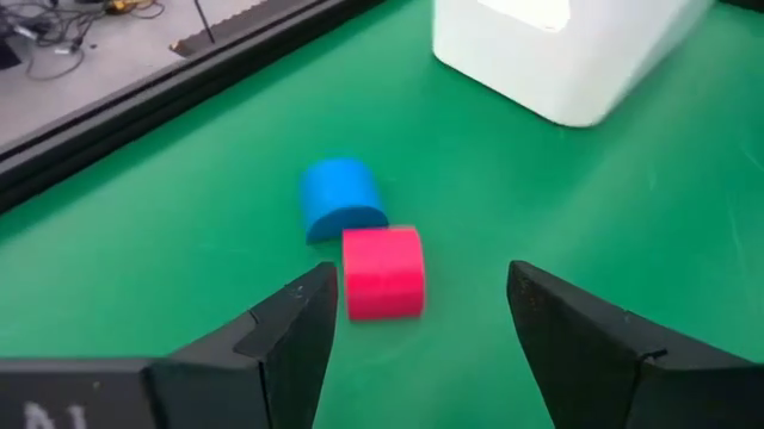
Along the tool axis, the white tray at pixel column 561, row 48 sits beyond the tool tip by 4.4 in.
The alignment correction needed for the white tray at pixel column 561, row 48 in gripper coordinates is 3.0 in right and 2.8 in up.
